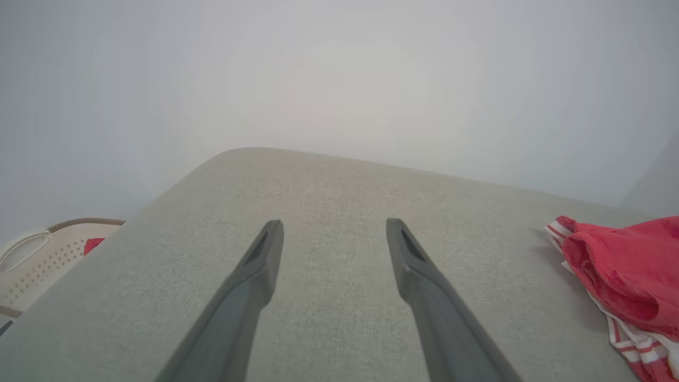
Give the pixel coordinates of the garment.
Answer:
(626, 271)

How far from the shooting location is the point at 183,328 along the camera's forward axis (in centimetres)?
19.3

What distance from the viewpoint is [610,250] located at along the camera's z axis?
0.891 feet
